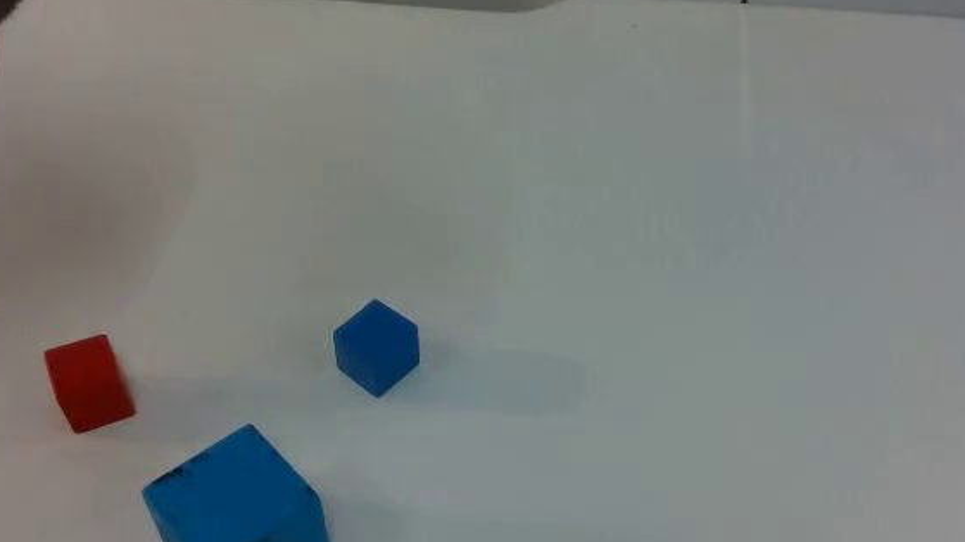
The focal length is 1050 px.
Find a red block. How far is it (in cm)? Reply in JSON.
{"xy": [85, 377], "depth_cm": 46.6}
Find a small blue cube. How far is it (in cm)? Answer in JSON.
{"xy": [377, 339], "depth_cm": 48.4}
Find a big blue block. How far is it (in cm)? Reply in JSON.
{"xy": [239, 520], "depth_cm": 39.5}
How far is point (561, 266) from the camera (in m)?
0.557
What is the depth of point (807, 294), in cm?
54.5
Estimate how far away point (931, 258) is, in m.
0.563
